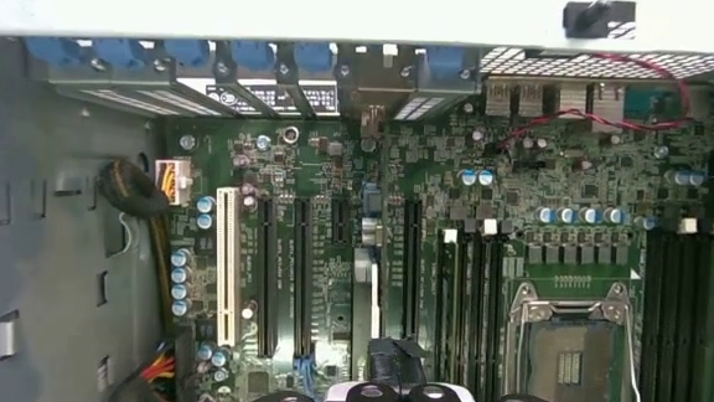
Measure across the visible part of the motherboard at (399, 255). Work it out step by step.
True size: about 26.7 cm
Edge pixels: (172, 252), (645, 259)
Apparent size = sqrt((645 - 172)^2 + (259 - 252)^2) = 473 px
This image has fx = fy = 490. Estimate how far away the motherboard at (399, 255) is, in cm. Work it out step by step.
Depth = focal length * true size / apparent size = 490 * 26.7 / 473 = 27.7 cm
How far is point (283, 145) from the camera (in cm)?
26.8
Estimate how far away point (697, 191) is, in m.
0.280
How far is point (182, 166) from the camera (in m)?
0.250
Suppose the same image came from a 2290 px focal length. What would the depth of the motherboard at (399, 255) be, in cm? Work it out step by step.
Depth = focal length * true size / apparent size = 2290 * 26.7 / 473 = 129.3 cm
